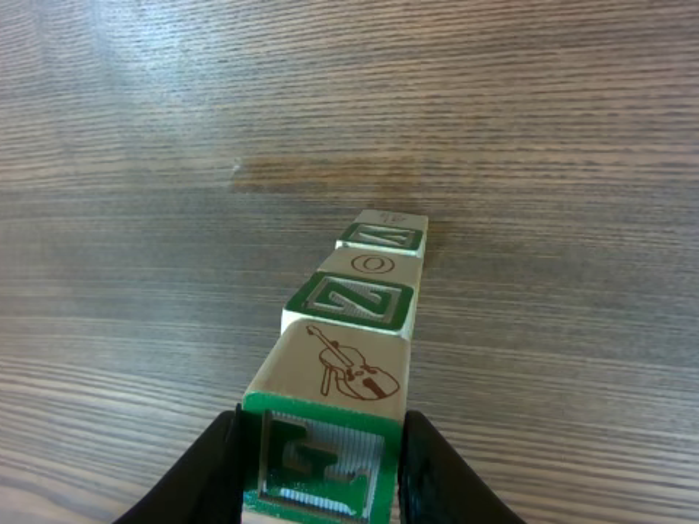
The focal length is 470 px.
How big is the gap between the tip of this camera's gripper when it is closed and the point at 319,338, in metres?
0.021

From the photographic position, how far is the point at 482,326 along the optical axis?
0.234 metres

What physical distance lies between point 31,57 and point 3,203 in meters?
0.091

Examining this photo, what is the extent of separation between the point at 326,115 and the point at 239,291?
106mm

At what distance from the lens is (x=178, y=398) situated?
29.3 cm

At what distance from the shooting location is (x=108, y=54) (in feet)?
0.764

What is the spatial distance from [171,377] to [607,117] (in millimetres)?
269

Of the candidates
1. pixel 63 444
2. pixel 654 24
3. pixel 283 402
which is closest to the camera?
pixel 283 402

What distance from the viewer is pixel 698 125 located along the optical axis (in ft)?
0.621

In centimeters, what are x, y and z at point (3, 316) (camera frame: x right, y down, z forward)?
(-23.6, 3.7, 30.7)

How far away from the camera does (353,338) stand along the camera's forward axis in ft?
0.355

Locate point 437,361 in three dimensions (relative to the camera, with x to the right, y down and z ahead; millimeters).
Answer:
(45, 51, 245)

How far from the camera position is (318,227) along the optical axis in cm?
23.7

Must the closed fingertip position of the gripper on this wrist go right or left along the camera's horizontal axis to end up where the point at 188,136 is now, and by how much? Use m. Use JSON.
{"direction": "left", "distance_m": 0.077}

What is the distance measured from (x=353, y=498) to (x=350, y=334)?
3.5cm

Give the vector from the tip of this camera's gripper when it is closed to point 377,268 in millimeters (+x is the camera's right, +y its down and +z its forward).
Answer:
(14, -33, 56)

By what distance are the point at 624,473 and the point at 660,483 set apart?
0.65 inches

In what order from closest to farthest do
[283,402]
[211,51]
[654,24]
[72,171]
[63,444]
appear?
[283,402] < [654,24] < [211,51] < [72,171] < [63,444]

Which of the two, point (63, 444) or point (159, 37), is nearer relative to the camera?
point (159, 37)

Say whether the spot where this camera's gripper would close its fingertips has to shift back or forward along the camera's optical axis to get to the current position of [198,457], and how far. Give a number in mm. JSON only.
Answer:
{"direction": "back", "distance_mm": 24}

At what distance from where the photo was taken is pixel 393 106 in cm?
21.1

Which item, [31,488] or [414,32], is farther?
[31,488]

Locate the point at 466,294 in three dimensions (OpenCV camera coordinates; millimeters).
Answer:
(56, 16, 231)

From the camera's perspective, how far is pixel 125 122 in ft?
0.796

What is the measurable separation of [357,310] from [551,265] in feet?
0.433

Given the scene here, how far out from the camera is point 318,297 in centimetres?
12.6
